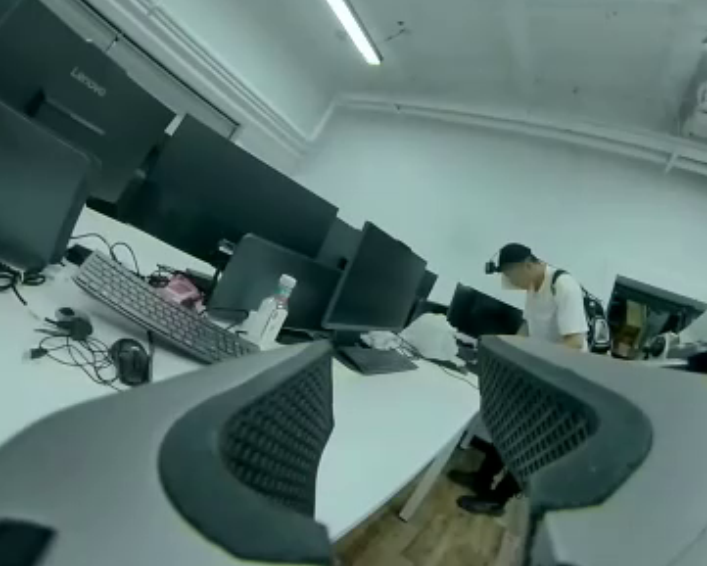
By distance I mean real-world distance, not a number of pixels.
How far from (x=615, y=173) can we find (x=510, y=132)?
114.6 cm

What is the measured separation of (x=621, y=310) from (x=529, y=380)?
285.2 cm

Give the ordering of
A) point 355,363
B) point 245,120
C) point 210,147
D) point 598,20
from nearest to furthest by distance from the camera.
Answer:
point 210,147, point 355,363, point 598,20, point 245,120

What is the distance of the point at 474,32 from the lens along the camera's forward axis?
76.29 inches

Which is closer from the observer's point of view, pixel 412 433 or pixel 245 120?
pixel 412 433

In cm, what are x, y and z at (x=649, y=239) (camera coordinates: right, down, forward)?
(241.6, -18.5, 173.5)

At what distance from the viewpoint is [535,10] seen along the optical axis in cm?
140.3

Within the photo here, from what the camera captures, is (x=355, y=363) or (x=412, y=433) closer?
(x=412, y=433)

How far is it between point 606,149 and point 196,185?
292.9 centimetres

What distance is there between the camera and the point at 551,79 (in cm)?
198.9

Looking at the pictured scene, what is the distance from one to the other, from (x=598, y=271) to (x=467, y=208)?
4.329 feet

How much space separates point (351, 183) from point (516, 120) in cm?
199.9

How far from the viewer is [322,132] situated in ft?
12.57

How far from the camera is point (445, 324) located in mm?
1494

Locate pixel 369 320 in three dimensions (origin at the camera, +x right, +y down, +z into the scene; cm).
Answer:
(5.0, 12.4, 101.0)

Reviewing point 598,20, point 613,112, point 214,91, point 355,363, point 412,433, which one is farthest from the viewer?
point 214,91

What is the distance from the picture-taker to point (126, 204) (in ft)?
2.45

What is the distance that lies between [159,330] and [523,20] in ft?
9.92

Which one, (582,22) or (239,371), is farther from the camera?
(582,22)

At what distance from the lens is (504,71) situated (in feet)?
7.26

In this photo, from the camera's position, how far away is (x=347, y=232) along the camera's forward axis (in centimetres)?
124.8

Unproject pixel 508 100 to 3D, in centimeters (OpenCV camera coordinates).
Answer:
(172.3, -198.0, 257.3)

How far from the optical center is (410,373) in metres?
1.17
